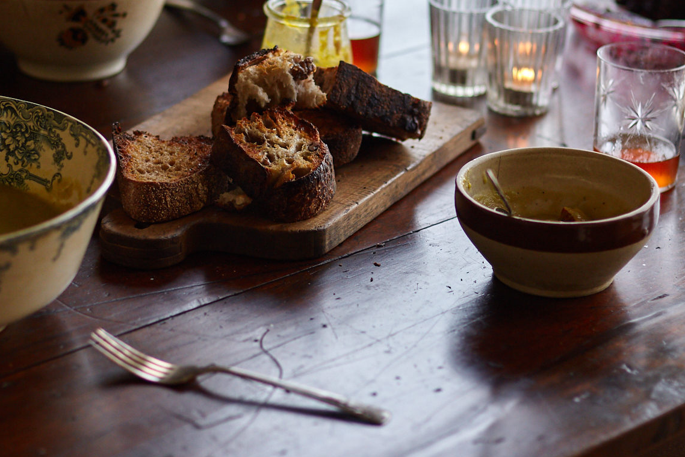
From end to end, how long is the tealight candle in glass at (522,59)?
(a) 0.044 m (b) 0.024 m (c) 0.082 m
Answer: (c)
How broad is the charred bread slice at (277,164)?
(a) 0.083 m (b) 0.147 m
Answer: (a)
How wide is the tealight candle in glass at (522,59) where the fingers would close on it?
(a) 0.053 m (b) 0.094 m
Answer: (a)
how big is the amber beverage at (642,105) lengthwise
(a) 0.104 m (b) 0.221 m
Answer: (a)
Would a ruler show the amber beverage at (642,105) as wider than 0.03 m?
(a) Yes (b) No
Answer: (a)
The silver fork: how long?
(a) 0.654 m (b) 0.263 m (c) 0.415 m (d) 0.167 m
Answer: (d)
